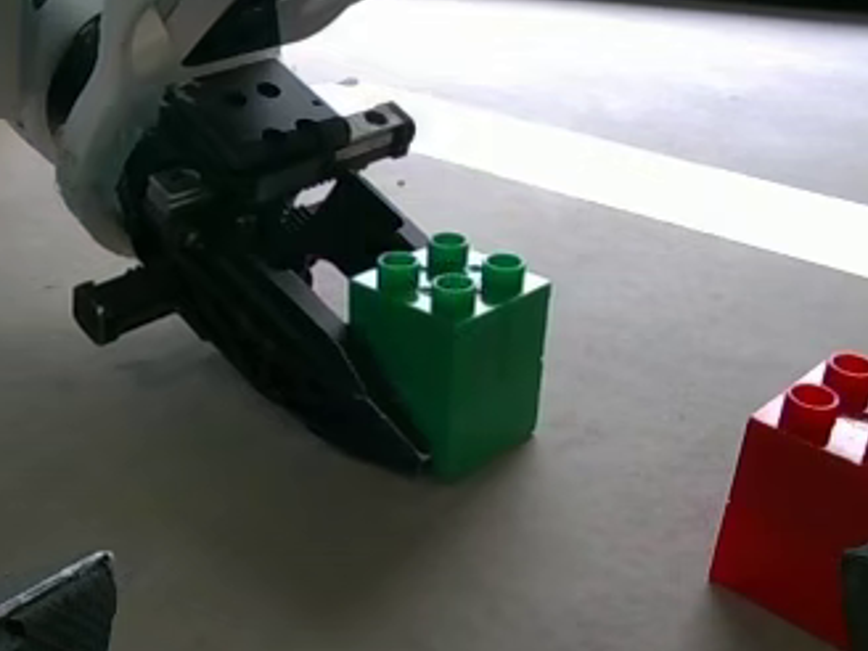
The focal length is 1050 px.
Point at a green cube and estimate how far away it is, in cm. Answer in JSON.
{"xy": [456, 361], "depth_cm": 21.8}
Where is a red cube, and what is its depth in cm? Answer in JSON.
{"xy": [845, 496], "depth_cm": 17.9}
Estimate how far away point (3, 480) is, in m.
0.225
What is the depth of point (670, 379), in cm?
26.5
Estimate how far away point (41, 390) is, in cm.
25.4
